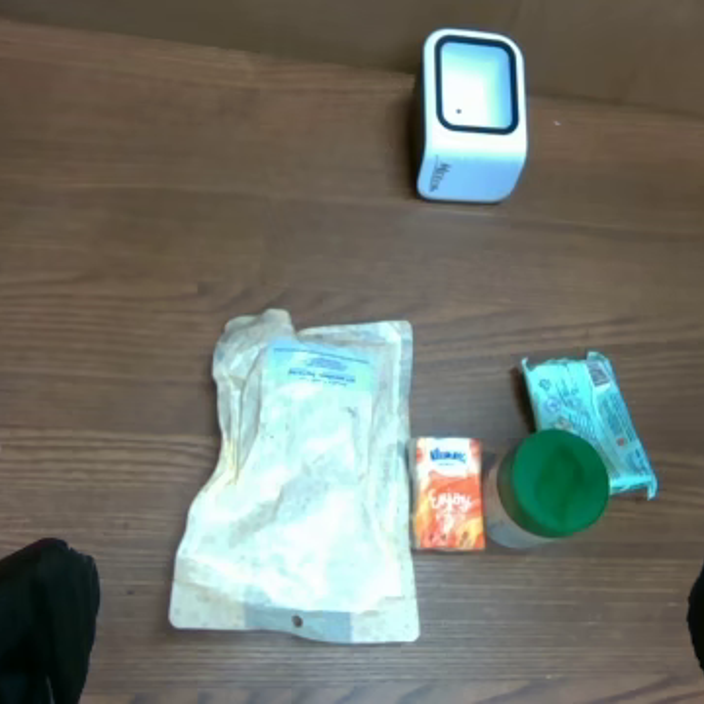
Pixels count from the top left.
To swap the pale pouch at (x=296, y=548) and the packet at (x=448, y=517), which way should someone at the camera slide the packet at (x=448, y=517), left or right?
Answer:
Left.
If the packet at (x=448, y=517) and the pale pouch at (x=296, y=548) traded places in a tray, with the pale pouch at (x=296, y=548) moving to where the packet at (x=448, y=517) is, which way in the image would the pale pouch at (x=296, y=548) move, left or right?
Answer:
Right.
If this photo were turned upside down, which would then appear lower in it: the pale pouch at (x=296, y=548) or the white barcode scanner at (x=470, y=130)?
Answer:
The white barcode scanner.
